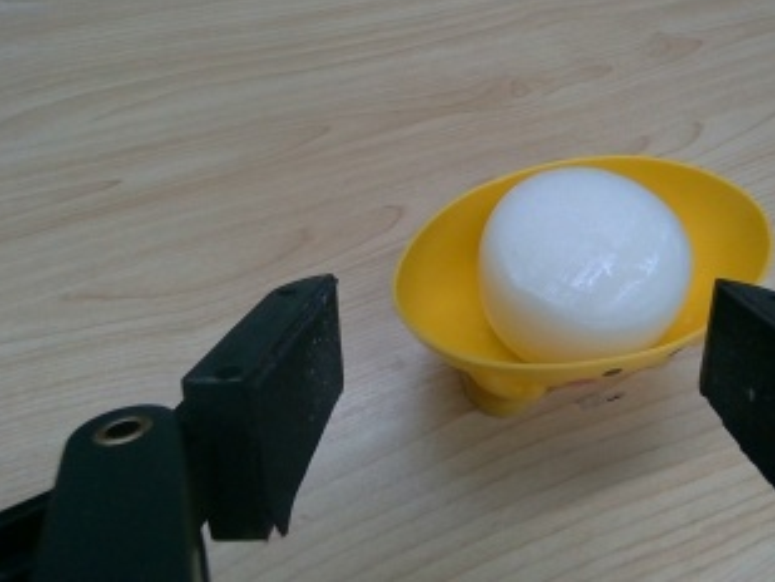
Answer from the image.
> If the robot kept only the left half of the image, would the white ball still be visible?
no
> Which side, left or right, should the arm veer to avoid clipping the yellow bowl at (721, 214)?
left
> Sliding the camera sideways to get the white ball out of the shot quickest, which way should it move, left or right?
left
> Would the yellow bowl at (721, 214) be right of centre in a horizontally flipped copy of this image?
no
